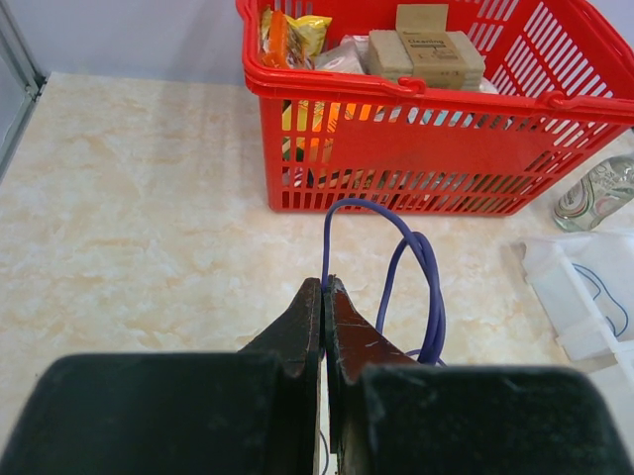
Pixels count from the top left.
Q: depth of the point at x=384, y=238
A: About 21.5 in.
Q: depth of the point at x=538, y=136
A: About 16.8 in.
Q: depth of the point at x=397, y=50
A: About 21.0 in.
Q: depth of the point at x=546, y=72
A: About 21.6 in.
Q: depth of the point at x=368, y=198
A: About 20.2 in.
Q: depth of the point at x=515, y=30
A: About 23.7 in.
